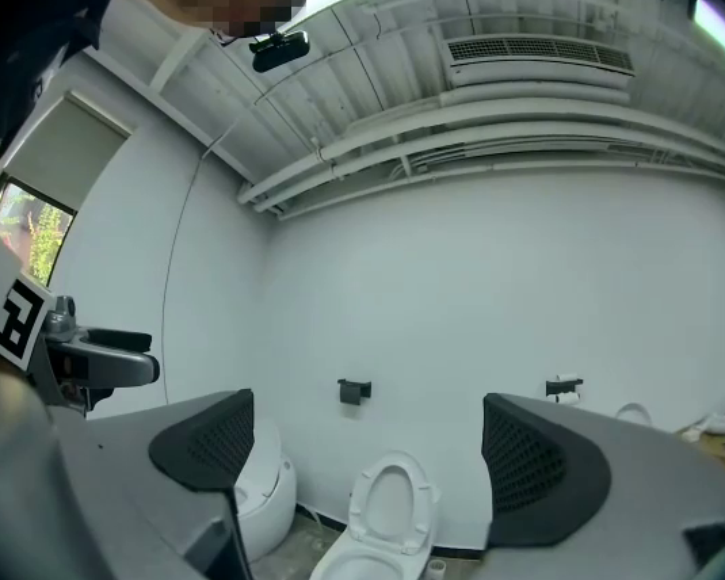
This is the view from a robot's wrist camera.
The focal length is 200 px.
closer to camera: the spot at (x=266, y=285) or the spot at (x=302, y=166)?
=> spot at (x=302, y=166)
closer to camera: the spot at (x=454, y=420) or the spot at (x=316, y=327)?
=> spot at (x=454, y=420)
closer to camera: the spot at (x=481, y=278) or the spot at (x=278, y=422)?
=> spot at (x=481, y=278)
Camera-to-spot at (x=400, y=435) range? Use m. A rough figure will do. Leave out the unit.
=> 1.0
Roughly how far is the spot at (x=481, y=278) from the spot at (x=400, y=435) in the actual scene? Use m. A rough figure will do. Leave out the unit.
=> 1.0
